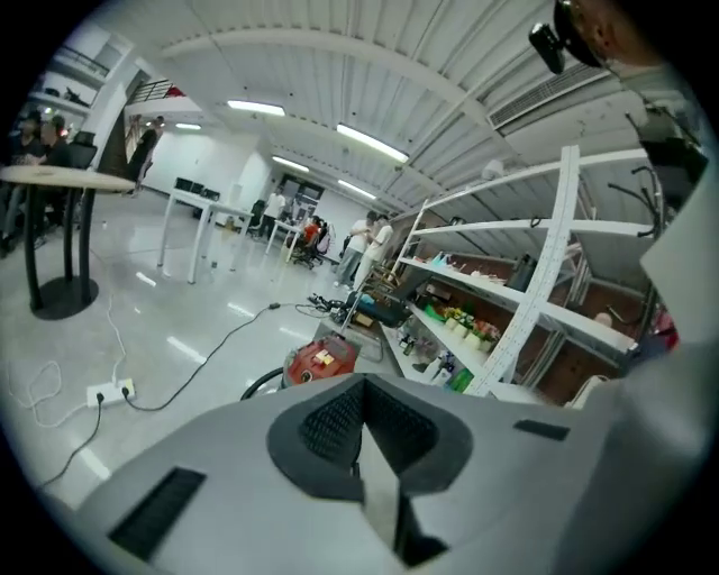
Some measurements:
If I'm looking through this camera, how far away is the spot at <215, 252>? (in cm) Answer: 219.0 cm.
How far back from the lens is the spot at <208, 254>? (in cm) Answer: 197.2 cm.
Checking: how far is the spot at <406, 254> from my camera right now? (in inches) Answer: 102.7 in.
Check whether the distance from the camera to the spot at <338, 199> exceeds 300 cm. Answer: Yes.
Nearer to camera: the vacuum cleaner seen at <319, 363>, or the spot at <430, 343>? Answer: The vacuum cleaner seen at <319, 363>.
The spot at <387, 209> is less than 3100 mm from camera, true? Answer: No.
